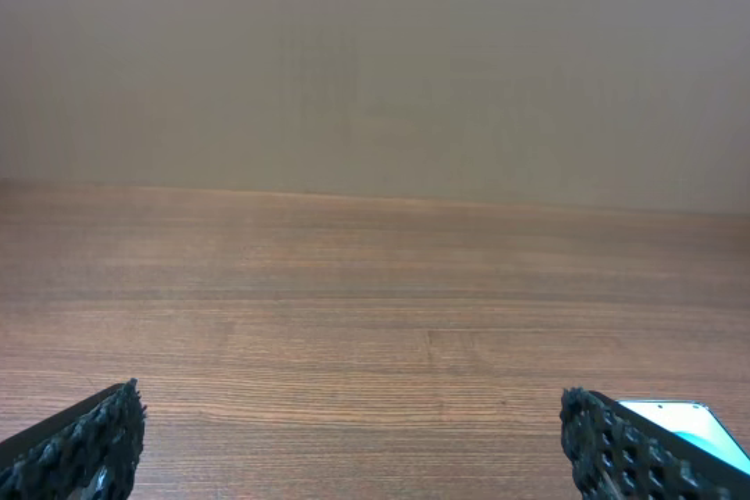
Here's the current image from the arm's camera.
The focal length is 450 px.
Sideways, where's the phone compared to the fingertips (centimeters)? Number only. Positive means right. 22
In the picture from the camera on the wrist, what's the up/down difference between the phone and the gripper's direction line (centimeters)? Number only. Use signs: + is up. -17
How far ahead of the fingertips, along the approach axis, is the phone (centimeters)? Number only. 16
